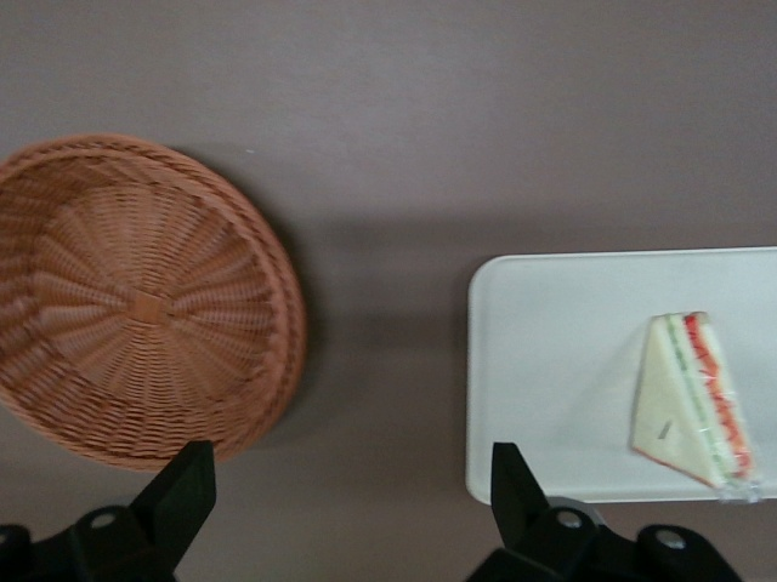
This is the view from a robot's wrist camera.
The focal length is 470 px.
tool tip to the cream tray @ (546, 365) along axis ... 0.277 m.
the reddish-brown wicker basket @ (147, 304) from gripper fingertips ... 0.334 m.
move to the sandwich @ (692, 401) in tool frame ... 0.261 m to the right, 0.070 m down and 0.212 m forward.
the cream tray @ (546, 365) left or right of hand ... Right.
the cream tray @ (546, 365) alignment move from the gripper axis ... 0.161 m to the right and 0.059 m down.
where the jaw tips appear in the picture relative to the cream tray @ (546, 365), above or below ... Below.
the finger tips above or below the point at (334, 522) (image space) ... Above.
